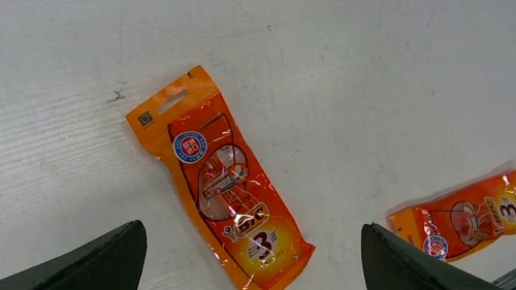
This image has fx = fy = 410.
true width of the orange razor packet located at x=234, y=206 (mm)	68
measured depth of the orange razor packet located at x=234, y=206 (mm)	316
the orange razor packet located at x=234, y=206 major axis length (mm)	177
